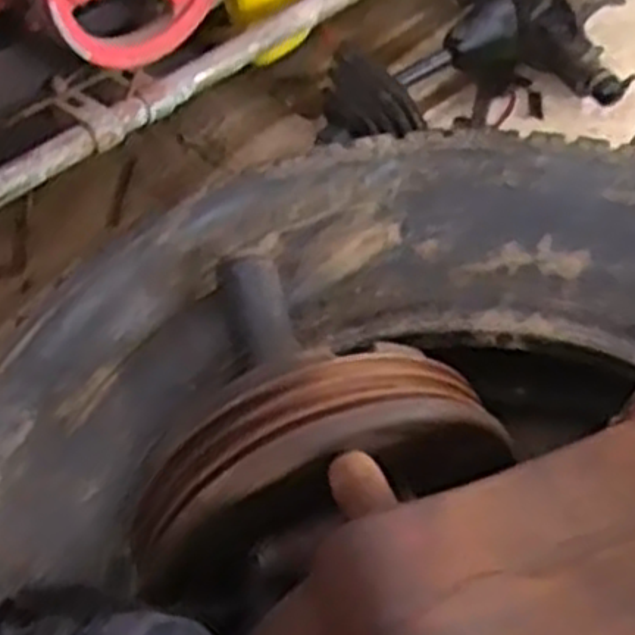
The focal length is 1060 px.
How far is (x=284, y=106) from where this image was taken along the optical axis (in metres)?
1.029

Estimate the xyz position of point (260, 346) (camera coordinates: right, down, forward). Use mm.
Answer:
(-35, 17, 643)

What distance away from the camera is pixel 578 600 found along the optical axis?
1.524ft

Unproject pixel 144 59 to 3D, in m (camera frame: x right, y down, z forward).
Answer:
(-0.145, -0.217, 0.870)

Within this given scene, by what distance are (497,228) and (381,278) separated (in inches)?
3.26

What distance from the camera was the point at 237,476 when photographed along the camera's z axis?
525mm

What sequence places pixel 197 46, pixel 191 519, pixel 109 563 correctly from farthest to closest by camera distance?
pixel 197 46 → pixel 109 563 → pixel 191 519

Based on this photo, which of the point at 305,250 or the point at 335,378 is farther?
the point at 305,250

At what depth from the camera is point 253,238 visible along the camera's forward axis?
70.9 centimetres

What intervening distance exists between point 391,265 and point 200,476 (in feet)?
0.747

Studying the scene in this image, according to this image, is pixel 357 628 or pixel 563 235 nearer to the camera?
pixel 357 628

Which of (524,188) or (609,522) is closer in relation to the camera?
(609,522)

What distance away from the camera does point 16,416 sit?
62.3 centimetres

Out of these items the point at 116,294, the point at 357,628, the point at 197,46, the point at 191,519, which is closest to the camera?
the point at 357,628

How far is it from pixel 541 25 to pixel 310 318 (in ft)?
1.438

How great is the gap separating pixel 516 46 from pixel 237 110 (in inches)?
10.78

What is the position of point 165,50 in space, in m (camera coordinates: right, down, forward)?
(-0.130, -0.229, 0.887)

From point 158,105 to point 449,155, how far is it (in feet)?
0.916

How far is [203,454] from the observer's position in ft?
1.776

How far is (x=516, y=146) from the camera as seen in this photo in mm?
719

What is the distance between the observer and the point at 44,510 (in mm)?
605

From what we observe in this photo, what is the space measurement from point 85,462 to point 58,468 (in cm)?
1.7

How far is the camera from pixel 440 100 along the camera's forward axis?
1.035 m
